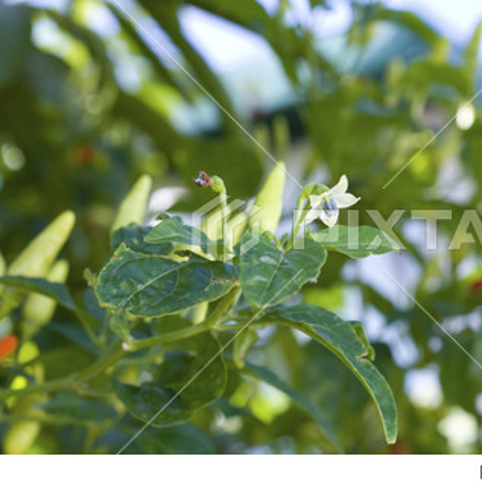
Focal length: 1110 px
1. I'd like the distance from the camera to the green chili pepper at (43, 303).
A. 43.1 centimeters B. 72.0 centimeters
A.
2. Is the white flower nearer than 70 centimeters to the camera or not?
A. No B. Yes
B.
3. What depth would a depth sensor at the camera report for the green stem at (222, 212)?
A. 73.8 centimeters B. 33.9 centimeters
B.
